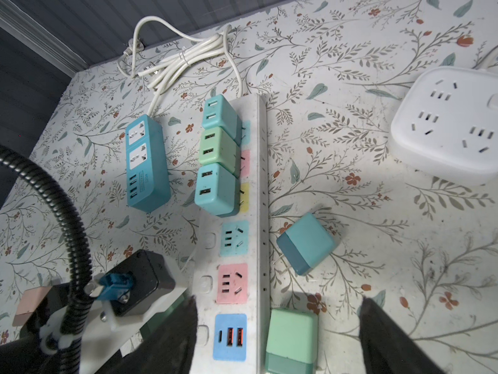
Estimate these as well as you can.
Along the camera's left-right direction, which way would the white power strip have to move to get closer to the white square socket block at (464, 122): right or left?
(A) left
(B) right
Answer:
(B)
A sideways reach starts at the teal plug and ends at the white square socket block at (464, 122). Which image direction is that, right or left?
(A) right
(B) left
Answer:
(A)
